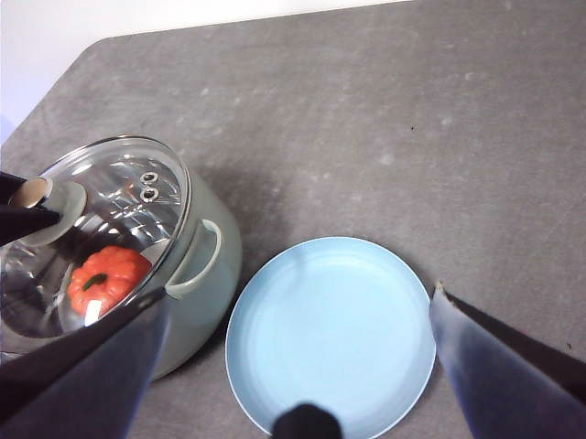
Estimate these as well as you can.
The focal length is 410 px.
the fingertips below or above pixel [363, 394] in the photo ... above
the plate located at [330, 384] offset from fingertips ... 1.1 inches to the right, 8.1 inches down, 7.1 inches forward
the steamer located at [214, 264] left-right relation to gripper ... left
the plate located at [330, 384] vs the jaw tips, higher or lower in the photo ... lower
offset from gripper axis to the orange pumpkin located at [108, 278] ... 7.1 inches to the left, 4.8 inches down
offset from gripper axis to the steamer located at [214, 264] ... 2.8 inches to the left, 3.5 inches down
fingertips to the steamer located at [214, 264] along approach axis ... 7.6 inches
